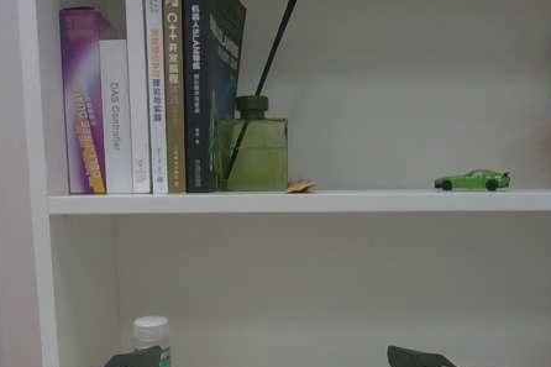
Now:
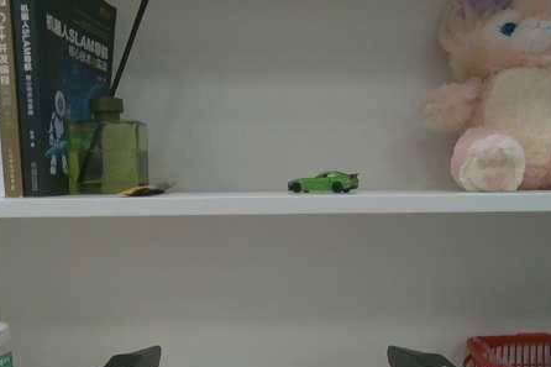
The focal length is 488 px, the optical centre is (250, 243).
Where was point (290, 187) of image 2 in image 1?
[438, 185]
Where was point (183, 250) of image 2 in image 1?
[302, 246]
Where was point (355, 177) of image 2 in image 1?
[506, 175]
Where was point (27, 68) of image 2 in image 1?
[196, 67]
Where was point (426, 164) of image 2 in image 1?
[544, 163]
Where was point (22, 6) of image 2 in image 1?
[193, 7]
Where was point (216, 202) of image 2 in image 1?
[390, 198]
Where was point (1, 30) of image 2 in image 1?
[172, 30]
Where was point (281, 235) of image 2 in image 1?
[398, 232]
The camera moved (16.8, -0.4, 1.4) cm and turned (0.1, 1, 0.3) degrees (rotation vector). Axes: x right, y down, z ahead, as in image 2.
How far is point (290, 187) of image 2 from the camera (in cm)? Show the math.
In image 1: (438, 185)
Lens distortion: small
With the camera's turn undone = (438, 185) rotated by (-0.1, -1, -0.3) degrees = (428, 185)
Parallax in x = 428 − 290 = 138 px
Pixels from centre = 428 − 250 = 178 px
Depth = (focal length × move right − pixels from centre × move ahead) / parallax = (488 × 16.8 − 178 × 1.4) / 138 = (8198.4 − 249.2) / 138 = 7949.2 / 138 = 57.6 cm
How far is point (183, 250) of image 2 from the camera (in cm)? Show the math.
In image 1: (302, 246)
Lens distortion: small
With the camera's turn undone = (302, 246) rotated by (-0.1, -1, -0.3) degrees = (293, 247)
Parallax in x = 293 − 183 = 110 px
Pixels from centre = 293 − 250 = 43 px
Depth = (focal length × move right − pixels from centre × move ahead) / parallax = (488 × 16.8 − 43 × 1.4) / 110 = (8198.4 − 60.2) / 110 = 8138.2 / 110 = 74.0 cm
